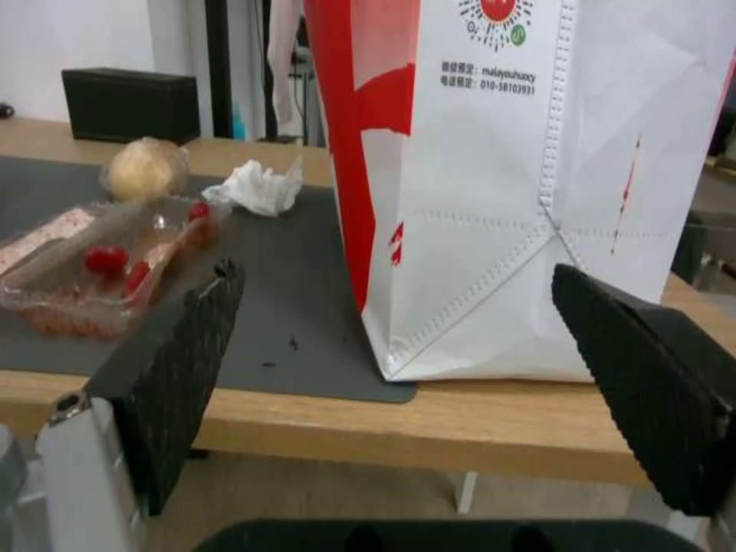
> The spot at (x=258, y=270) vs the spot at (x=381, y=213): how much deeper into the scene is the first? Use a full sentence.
Depth-wise, the spot at (x=258, y=270) exceeds the spot at (x=381, y=213) by 138 millimetres.
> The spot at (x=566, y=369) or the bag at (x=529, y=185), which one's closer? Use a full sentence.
Of the bag at (x=529, y=185) and the spot at (x=566, y=369), nearest the camera position is the bag at (x=529, y=185).
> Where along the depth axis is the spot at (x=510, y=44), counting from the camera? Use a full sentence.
From the lens, the spot at (x=510, y=44) is about 217 millimetres away.
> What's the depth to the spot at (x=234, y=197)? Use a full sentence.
Along the camera's viewing axis, the spot at (x=234, y=197) is 496 millimetres out.
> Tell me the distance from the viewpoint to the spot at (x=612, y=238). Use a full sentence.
The camera sees the spot at (x=612, y=238) at a depth of 253 millimetres.
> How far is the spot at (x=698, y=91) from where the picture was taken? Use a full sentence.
From the viewpoint of this photo, the spot at (x=698, y=91) is 231 millimetres away.
